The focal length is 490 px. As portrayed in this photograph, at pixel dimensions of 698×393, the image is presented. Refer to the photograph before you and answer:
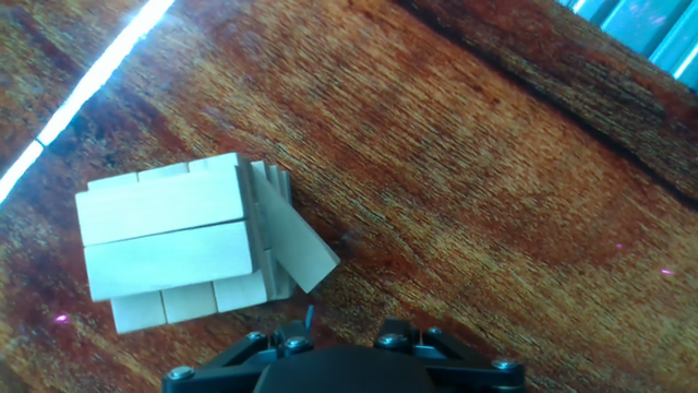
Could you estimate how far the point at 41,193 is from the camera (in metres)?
0.337

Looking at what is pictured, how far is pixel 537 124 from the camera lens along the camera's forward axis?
32.9cm

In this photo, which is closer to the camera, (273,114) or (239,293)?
(239,293)

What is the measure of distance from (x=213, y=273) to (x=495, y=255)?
0.187 m

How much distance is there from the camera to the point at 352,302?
330 mm

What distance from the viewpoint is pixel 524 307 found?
0.326 m

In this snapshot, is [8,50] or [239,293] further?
[8,50]

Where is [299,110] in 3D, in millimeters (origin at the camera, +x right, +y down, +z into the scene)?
(-36, -56, 335)

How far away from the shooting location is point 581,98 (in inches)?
12.96

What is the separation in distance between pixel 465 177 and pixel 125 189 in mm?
207

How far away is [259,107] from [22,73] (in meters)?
0.166

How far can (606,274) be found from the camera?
32.4cm

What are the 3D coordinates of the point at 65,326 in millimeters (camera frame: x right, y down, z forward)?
(-193, 90, 333)

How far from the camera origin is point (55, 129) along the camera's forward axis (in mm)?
338

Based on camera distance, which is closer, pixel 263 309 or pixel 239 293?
pixel 239 293

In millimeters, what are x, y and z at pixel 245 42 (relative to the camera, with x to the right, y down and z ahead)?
(-73, -103, 337)

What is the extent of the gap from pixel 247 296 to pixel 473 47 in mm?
219

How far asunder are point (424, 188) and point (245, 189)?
0.433 feet

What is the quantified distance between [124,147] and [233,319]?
138mm

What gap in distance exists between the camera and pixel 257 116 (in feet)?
1.100

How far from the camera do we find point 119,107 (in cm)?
33.8
